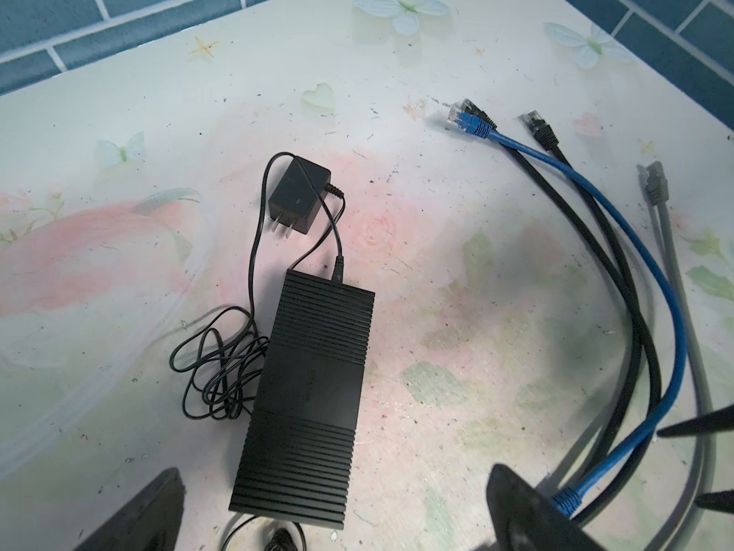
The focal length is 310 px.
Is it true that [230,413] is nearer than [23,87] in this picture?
Yes

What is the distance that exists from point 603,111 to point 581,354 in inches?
11.15

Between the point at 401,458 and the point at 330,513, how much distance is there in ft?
0.206

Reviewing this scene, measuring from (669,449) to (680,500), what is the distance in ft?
0.103

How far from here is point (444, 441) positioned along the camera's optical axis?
222mm

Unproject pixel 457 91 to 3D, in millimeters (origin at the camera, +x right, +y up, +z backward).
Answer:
(97, 190, -374)

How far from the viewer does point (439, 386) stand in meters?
0.237

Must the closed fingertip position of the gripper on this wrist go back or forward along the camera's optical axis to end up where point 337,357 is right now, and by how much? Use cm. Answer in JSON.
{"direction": "forward", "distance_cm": 11.4}

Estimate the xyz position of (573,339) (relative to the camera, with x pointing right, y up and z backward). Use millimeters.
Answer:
(170, -51, -275)

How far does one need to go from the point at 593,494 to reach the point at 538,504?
21.4cm

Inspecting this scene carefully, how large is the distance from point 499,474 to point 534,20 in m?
0.537

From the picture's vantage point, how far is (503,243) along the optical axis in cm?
30.1

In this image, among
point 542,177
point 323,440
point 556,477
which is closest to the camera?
point 323,440

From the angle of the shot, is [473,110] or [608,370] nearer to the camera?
[608,370]

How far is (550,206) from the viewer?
330mm

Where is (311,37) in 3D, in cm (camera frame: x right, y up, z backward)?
(-6.7, 25.3, -37.0)

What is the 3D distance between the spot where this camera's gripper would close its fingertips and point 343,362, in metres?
0.114

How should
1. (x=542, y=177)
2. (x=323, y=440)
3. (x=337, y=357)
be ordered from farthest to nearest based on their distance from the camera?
(x=542, y=177), (x=337, y=357), (x=323, y=440)

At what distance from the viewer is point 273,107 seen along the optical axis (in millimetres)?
318

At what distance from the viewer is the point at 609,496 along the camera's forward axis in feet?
0.700

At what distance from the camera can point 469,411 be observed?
0.234 meters

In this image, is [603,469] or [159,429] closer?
[159,429]

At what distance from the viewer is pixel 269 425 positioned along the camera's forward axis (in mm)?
175

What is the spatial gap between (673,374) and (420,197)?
0.767 ft

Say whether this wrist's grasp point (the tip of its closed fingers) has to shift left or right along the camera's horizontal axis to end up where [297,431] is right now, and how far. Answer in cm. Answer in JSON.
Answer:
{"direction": "left", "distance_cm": 3.2}

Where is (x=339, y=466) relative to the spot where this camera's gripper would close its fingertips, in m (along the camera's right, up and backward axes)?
(-0.006, -0.050, -0.089)

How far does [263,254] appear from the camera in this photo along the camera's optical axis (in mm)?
253
